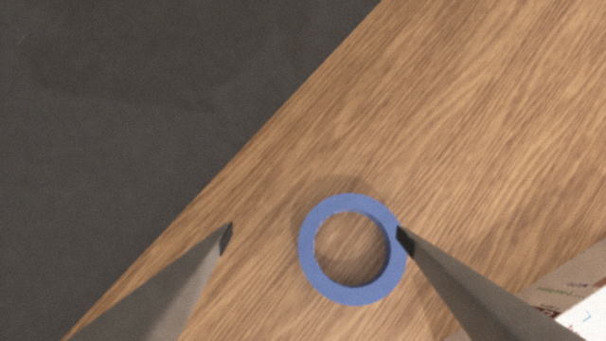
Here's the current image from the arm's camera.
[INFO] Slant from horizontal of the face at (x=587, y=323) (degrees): 0
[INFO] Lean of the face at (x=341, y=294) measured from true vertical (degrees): 90
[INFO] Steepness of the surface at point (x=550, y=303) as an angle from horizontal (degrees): 90
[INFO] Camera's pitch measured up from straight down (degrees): 18
